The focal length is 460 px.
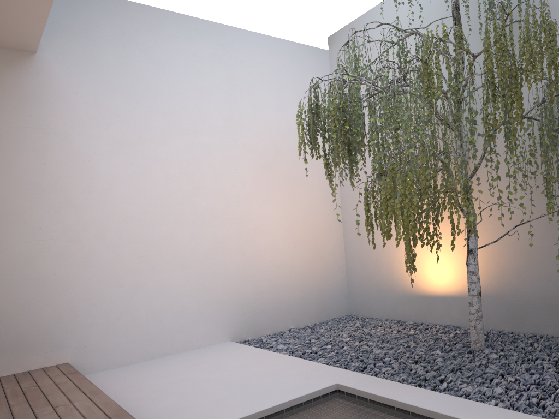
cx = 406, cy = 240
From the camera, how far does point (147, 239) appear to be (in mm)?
4096

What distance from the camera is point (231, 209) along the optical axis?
4.64 m

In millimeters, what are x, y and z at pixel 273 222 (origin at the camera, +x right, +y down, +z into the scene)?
(-1466, -197, 4952)

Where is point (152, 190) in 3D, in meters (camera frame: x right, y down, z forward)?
(-2.32, -0.45, 4.14)

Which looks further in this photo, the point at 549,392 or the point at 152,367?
the point at 152,367

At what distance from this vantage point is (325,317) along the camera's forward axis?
537cm

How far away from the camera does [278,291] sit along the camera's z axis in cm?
496

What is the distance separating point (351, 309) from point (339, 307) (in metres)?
0.16

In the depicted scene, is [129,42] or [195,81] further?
[195,81]

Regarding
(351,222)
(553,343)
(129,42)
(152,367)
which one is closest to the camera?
(553,343)

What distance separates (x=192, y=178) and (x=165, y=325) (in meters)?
1.39

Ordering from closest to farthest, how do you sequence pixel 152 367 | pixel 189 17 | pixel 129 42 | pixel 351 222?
pixel 152 367, pixel 129 42, pixel 189 17, pixel 351 222

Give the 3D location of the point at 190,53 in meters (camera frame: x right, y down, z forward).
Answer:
(-2.14, -1.81, 4.42)

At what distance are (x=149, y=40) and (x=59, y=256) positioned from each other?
206 cm

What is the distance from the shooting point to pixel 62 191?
3685 millimetres

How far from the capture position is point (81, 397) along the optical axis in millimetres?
2665

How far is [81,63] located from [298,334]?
3065 millimetres

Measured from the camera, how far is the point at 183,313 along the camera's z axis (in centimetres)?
428

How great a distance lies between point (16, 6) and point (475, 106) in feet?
10.9

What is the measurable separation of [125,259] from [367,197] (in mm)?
2431

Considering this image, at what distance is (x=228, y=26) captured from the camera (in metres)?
4.70

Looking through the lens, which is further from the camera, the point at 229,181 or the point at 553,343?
the point at 229,181

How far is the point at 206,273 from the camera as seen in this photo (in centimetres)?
444
